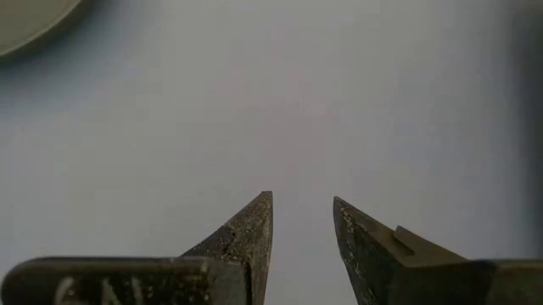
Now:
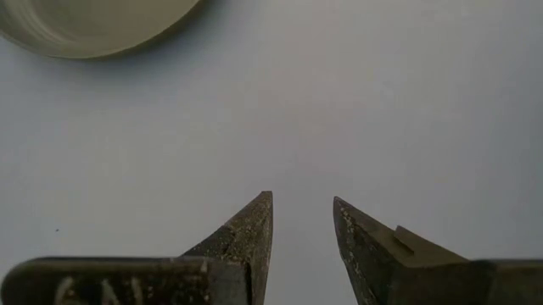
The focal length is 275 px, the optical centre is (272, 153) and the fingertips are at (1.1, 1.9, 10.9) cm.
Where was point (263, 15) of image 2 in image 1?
[158, 17]
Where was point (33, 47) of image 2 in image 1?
out of view
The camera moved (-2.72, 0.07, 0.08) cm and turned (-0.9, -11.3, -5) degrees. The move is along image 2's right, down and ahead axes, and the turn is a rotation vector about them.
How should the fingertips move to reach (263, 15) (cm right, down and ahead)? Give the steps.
Same point in image 1: (158, 17)
Lens distortion: small
Without the rotation = (158, 17) rotated by (0.9, 11.3, 5) degrees = (228, 12)
Disparity in x = 228 - 263 = -35 px
Pixels from centre = 228 - 272 = -44 px
Depth = (focal length × move right - pixels from centre × move ahead) / disparity = (275 × (-2.72) - (-44) × 0.08) / (-35) = (-748 - (-3.52)) / (-35) = -744.48 / (-35) = 21.3 cm
Right of the camera = (x - centre x) × depth / focal length = (263 - 272) × 21.3 / 275 = -0.7 cm
Down from the camera = (y - centre y) × depth / focal length = (15 - 153) × 21.3 / 275 = -10.7 cm
Offset = (right, down, depth) - fingertips = (-0.7, -10.7, 21.3) - (1.1, 1.9, 10.9) = (-1.8, -12.6, 10.4) cm
If I closed now, would that point be between the fingertips? no
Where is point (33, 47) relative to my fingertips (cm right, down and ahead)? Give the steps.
Same point in image 1: out of view, so can't triangulate
Depth ≈ 19.7 cm
Right of the camera ≈ -17.4 cm
Down from the camera ≈ -7.8 cm
Offset = (right, down, depth) - fingertips = (-17.4, -7.8, 19.7) - (1.1, 1.9, 10.9) = (-18.5, -9.7, 8.8) cm
If I closed now, would that point be between the fingertips? no
